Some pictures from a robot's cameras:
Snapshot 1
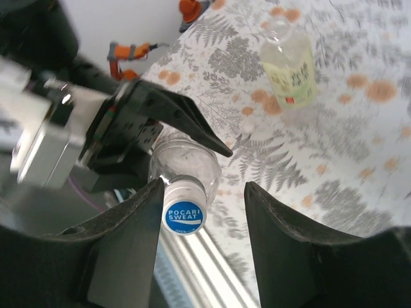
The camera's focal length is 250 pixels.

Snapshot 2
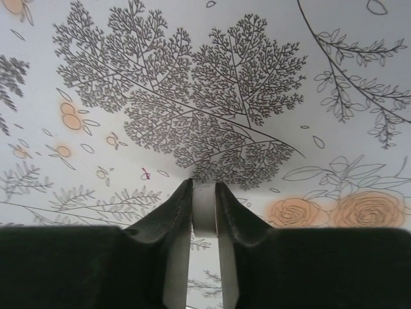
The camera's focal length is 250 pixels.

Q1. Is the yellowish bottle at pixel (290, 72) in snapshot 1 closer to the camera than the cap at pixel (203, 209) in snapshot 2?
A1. no

